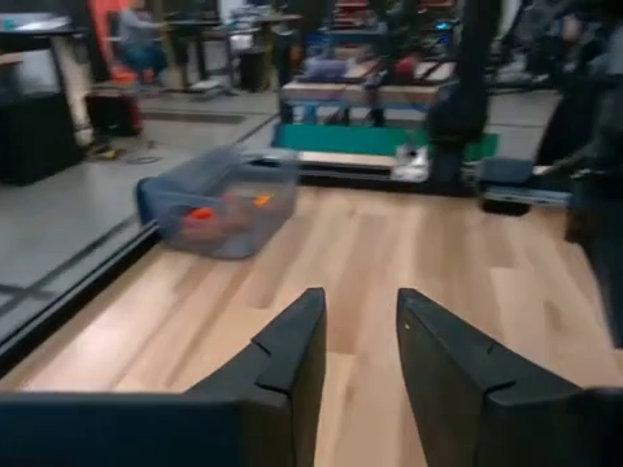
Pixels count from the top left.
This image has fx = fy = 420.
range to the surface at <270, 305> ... 42.6 cm
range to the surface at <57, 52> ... 386.0 cm
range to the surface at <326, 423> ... 30.0 cm
